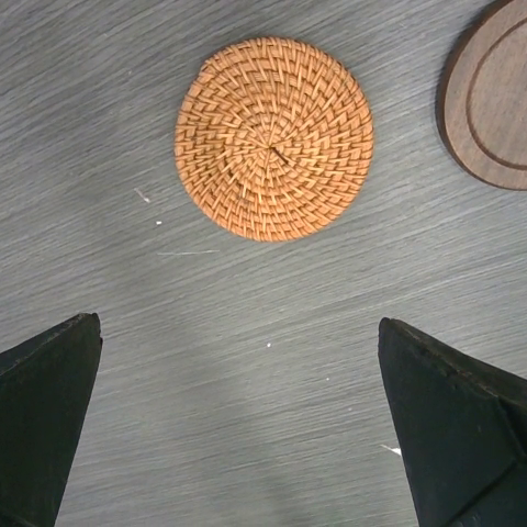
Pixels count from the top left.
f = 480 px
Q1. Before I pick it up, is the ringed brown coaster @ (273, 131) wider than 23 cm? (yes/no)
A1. no

